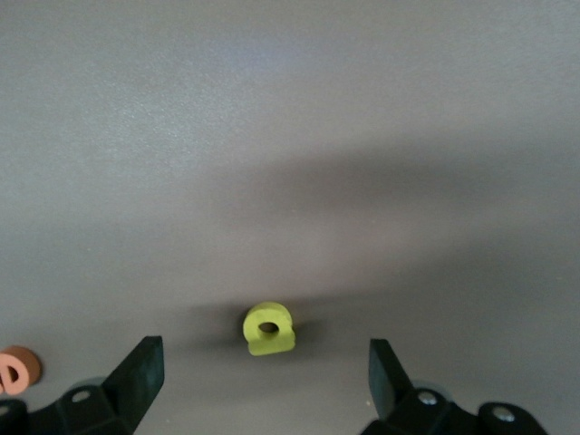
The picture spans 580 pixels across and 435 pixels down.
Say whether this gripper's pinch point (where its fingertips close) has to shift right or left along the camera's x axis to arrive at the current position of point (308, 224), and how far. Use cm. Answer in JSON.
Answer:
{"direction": "right", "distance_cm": 1.9}

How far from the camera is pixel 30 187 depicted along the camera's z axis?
17.4 cm

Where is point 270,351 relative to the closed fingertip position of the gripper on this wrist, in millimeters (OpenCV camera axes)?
(0, 8, 15)

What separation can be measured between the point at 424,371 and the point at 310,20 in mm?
184

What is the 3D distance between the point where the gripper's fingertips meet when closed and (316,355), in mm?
36

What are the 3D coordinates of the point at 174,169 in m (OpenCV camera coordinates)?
(-0.057, -0.024, 0.170)

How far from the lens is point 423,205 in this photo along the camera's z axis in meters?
0.169

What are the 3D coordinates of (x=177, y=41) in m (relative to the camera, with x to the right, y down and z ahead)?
(-0.052, -0.081, 0.158)

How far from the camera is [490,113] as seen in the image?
0.159m

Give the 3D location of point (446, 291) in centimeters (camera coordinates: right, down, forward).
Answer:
(7.8, 3.7, 17.7)

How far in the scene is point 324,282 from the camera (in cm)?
17.9

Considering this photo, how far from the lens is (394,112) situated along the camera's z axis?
0.528ft

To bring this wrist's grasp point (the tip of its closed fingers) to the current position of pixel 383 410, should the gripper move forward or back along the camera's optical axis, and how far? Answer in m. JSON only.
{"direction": "back", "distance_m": 0.041}

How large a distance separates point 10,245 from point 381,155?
195 millimetres

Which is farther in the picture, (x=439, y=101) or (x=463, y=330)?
(x=463, y=330)

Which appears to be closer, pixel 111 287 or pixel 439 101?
pixel 439 101

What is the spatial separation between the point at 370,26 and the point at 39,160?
0.170 m

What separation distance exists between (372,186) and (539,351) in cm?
12.5

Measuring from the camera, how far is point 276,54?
0.158m

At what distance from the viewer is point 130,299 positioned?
0.605ft

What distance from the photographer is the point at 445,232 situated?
171 mm

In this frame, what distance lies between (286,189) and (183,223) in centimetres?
5.4

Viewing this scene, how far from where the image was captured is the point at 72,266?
18.2cm

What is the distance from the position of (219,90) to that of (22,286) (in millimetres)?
148

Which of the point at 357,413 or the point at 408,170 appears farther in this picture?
the point at 357,413
